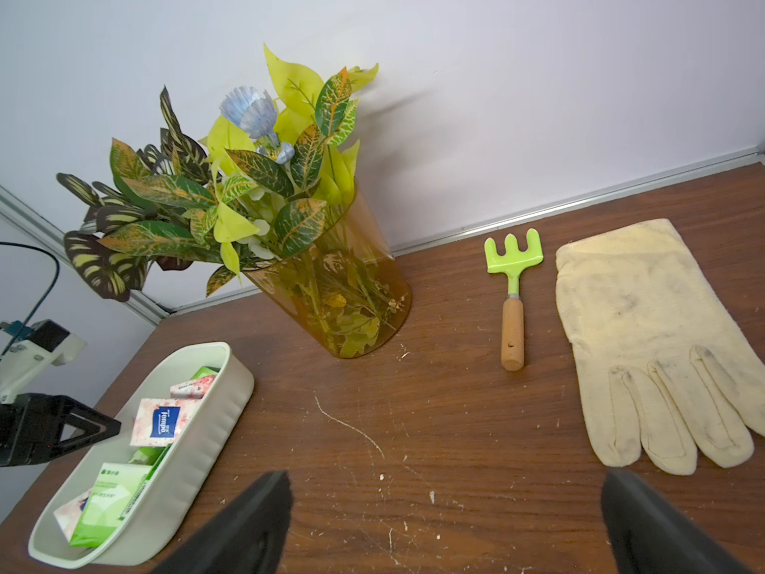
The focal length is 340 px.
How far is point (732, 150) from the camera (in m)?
0.430
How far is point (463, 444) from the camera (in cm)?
32.6
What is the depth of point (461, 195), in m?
0.517
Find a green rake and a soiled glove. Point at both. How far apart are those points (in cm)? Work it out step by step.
Green rake: at (513, 289), depth ≈ 41.4 cm
Soiled glove: at (654, 341), depth ≈ 30.4 cm
Offset in the image plane ≈ 10.9 cm
Depth offset = 41.4 - 30.4 = 11.0 cm
Distance = sqrt(offset in the image plane^2 + depth offset^2) = sqrt(10.9^2 + 11.0^2) = 15.5 cm
